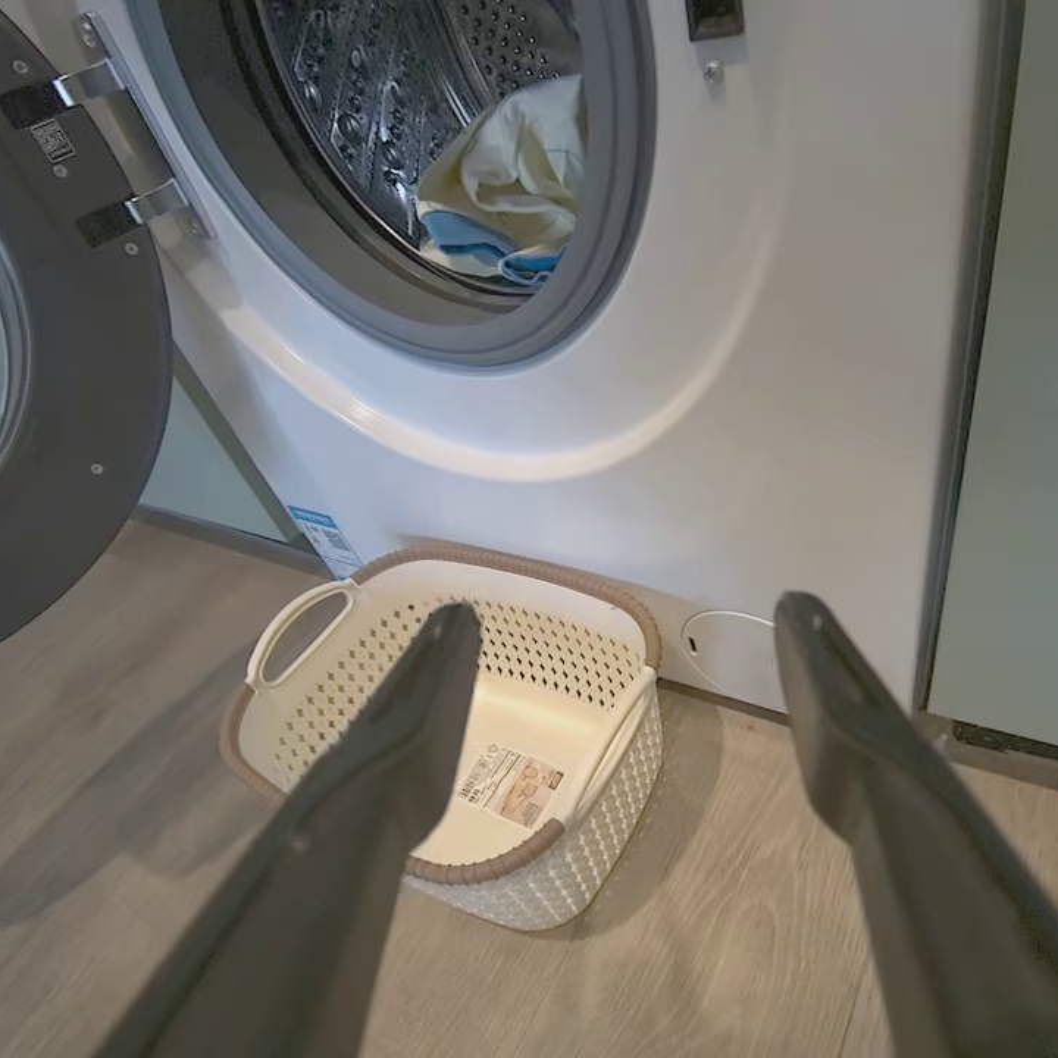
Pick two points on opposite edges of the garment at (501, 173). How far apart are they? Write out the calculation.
Real span ≈ 13.3 cm
Endpoints: (485, 275), (514, 92)
Span in pixels = √((514 − 485)² + (275 − 92)²) = 185 px
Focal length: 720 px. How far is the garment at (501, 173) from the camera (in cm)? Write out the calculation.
Distance from the camera = focal length × real span / span in pixels = 720 × 13.3 / 185 = 51.8 cm
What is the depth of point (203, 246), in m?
0.493
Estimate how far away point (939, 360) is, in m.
0.295
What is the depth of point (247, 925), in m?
0.056
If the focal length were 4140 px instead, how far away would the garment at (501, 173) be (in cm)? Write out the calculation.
Distance from the camera = focal length × real span / span in pixels = 4140 × 13.3 / 185 = 297.6 cm
